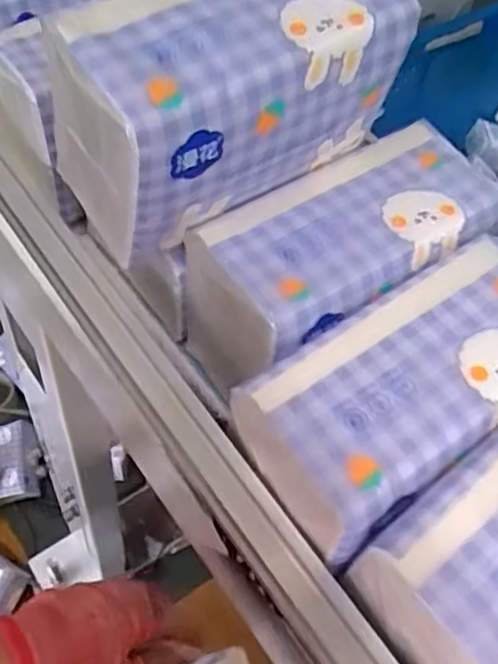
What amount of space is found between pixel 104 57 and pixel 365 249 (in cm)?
11.3

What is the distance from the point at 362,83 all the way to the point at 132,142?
3.70 inches

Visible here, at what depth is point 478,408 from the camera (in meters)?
0.23

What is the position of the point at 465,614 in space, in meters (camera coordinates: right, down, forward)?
(0.058, 0.076, 0.194)

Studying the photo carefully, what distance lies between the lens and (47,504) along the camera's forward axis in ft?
3.97

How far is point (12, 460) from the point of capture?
1.15 metres

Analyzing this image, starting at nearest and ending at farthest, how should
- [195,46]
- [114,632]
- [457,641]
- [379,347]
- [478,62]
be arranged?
[457,641], [195,46], [379,347], [114,632], [478,62]

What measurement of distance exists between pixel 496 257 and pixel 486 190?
34 millimetres

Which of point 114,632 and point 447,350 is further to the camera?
point 114,632

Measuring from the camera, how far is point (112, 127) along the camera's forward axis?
206 millimetres

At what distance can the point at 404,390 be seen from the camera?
0.23 meters

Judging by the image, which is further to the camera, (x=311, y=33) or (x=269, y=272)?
(x=269, y=272)

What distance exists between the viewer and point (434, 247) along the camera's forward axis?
0.27m

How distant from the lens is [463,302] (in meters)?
0.25

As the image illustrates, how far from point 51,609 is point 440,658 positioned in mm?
252

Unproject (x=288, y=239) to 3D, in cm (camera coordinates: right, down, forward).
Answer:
(1.5, -3.5, 26.2)

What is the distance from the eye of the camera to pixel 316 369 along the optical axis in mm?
233

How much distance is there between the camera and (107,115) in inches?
8.08

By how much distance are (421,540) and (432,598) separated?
0.02 meters

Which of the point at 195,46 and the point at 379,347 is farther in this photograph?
the point at 379,347

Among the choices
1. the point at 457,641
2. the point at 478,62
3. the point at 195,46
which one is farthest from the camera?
the point at 478,62

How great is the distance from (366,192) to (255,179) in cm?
4.9

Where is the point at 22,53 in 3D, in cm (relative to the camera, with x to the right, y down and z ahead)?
(-10.3, -12.7, 31.3)
